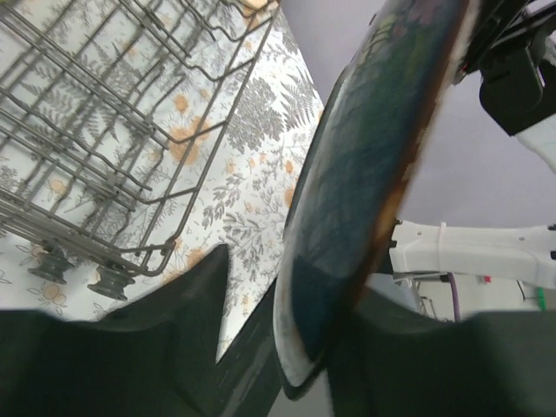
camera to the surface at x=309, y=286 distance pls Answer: roughly 89 mm
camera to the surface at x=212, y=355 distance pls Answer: roughly 103 mm
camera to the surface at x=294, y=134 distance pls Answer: roughly 610 mm
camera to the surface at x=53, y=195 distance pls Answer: roughly 302 mm
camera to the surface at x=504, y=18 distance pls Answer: roughly 214 mm
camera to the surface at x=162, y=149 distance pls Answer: roughly 391 mm
